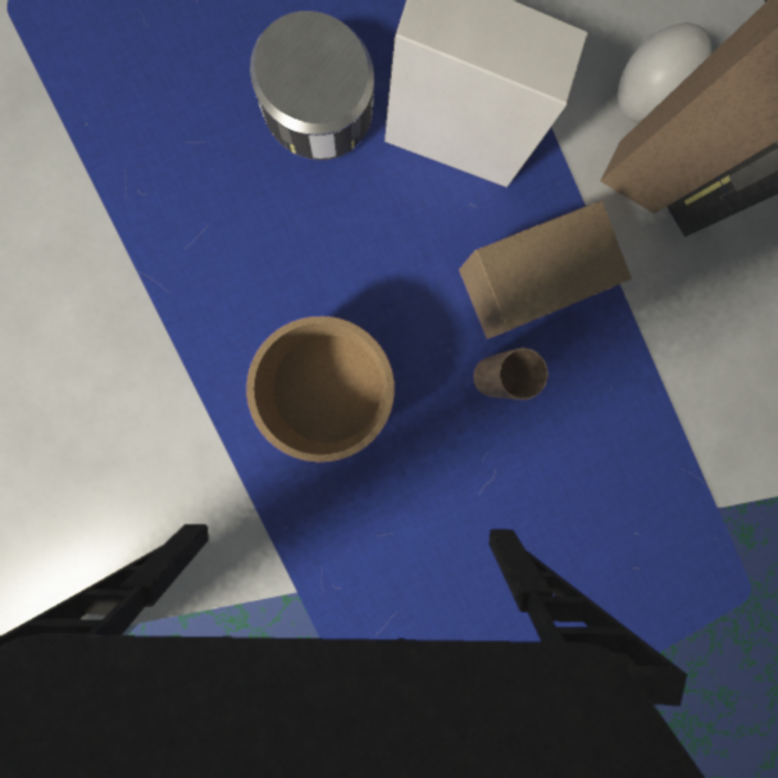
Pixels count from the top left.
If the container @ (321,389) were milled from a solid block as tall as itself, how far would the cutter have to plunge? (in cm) 4.6cm.
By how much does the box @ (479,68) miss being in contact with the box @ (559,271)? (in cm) 4.9cm.
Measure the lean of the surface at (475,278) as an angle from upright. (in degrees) 0°.
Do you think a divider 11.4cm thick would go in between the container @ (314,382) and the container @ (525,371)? No.
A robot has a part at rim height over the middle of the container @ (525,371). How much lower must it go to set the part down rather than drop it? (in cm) 4.3cm.
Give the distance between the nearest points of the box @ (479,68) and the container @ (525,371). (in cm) 14.0cm.
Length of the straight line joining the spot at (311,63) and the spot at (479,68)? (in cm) 11.8cm.
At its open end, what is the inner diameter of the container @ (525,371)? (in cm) 3.3cm.
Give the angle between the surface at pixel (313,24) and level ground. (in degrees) 0°.
